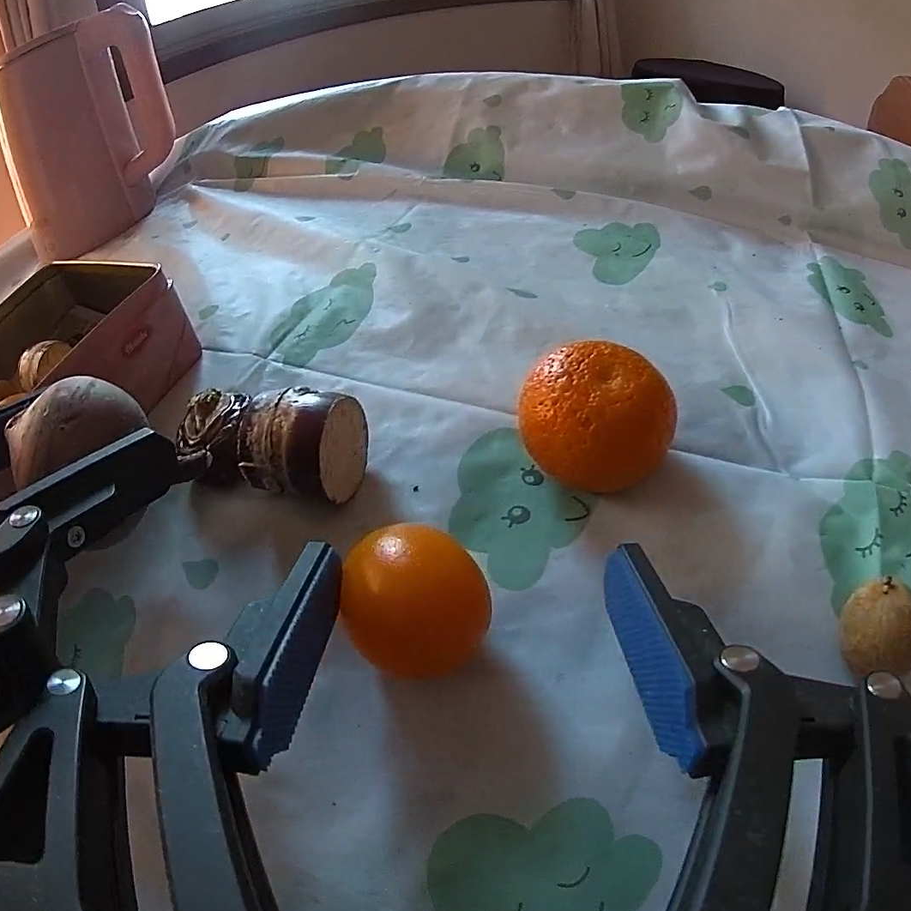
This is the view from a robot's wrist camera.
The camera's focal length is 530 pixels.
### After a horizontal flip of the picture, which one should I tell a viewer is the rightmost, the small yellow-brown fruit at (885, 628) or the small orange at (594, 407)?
The small orange.

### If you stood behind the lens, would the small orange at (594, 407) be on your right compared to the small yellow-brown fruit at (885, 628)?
No.

